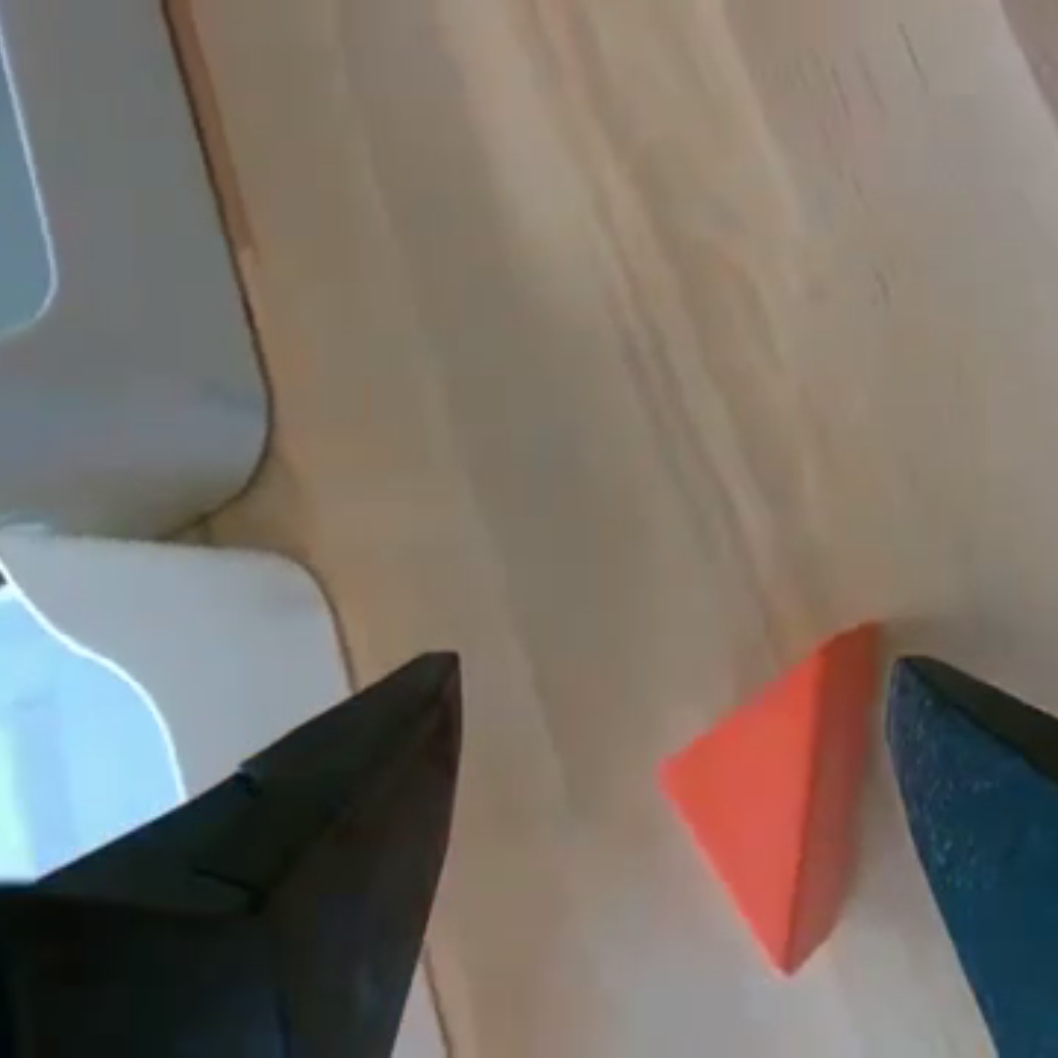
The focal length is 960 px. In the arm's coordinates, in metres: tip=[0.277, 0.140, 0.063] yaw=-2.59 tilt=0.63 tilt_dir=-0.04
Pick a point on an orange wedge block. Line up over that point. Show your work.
Orange wedge block: at (786, 794)
Where the gripper would land: (825, 656)
Offset right in the image ≈ -0.006 m
Offset up in the image ≈ -0.023 m
Image right, in the arm's axes = (cos(yaw), sin(yaw)) = (cos(-2.59), sin(-2.59)) = (-0.852, -0.524)
Image up, in the arm's axes = (-sin(yaw), cos(yaw)) = (0.524, -0.852)
Move = offset right × image right + offset up × image up = -0.006 × (-0.852, -0.524) + (-0.023) × (0.524, -0.852) = (-0.007, 0.023) m
New position = tip + move = (0.277, 0.140) + (-0.007, 0.023) = (0.270, 0.163) m
Length of the move = √((-0.007)² + 0.023²) = 0.024 m
Already lined up (within 0.02 m)? 0.024 ≥ 0.02, so no
